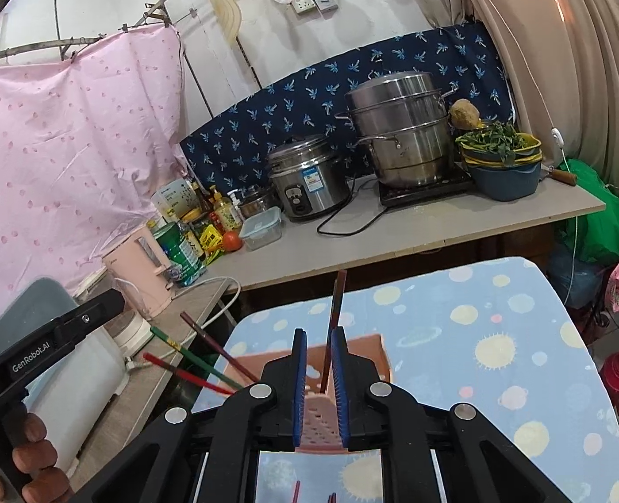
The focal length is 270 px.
Between the point at (482, 405) and the point at (382, 237), the greater distance from the camera belongs to the point at (382, 237).
From the lens, the point at (261, 341) is about 55.2 centimetres away.
Depth-wise, of the point at (362, 313) and the point at (254, 47), the nearer is the point at (362, 313).
The point at (213, 92) sits 111.3 centimetres from the camera.
The range from the camera to the point at (262, 263) is 79.3 centimetres.
The segment joining the point at (262, 263) and the point at (254, 47) has a length of 99.2 centimetres.
